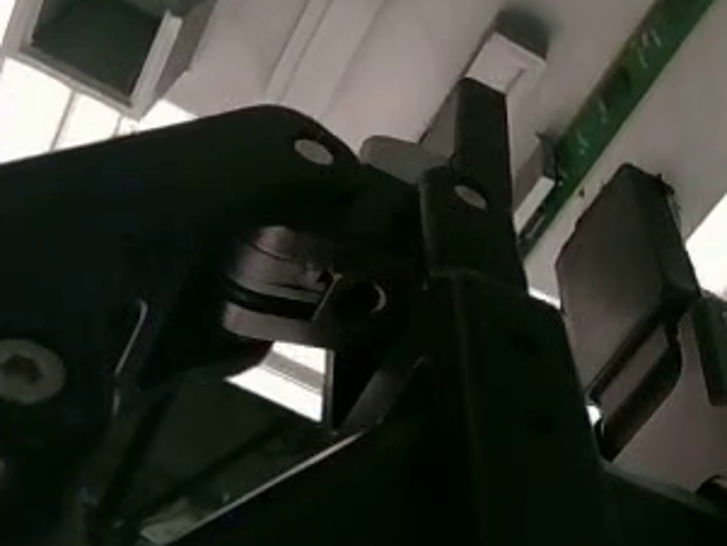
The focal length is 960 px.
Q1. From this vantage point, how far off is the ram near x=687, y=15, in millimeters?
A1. Around 234 millimeters

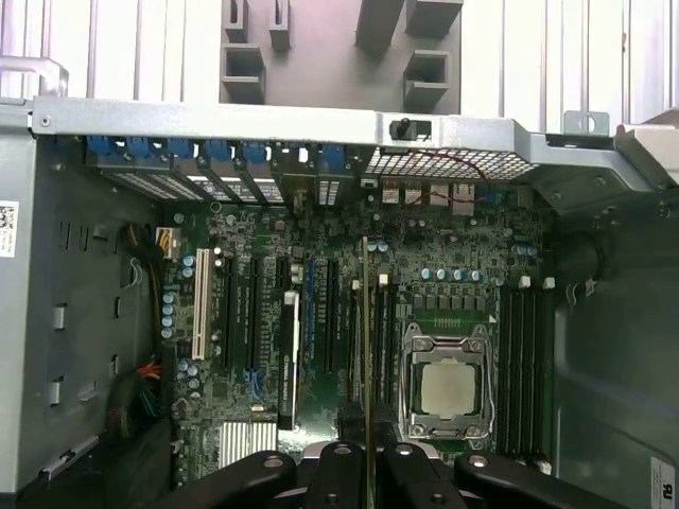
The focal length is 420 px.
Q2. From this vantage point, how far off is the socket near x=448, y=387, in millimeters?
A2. Around 337 millimeters

